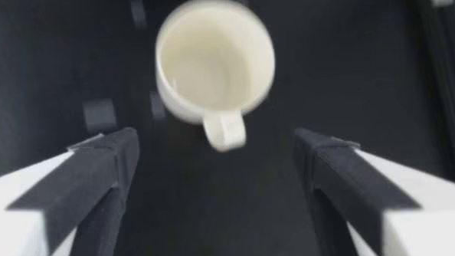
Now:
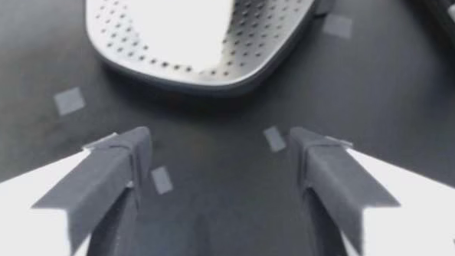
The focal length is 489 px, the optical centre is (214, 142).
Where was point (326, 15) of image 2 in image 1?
out of view
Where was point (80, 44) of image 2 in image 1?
out of view
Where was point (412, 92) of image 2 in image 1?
out of view
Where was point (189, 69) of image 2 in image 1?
out of view
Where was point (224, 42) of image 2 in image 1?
out of view
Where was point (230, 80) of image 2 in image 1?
out of view
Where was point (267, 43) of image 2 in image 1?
out of view
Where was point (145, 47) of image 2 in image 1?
out of view
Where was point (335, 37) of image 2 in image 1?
out of view
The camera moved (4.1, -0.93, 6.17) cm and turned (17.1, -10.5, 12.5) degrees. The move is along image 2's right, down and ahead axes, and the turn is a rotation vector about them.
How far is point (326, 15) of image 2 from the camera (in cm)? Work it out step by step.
In image 1: out of view, so can't triangulate
Estimated depth ≈ 41.3 cm
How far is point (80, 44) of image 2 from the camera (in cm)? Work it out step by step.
In image 1: out of view, so can't triangulate
Estimated depth ≈ 40.5 cm
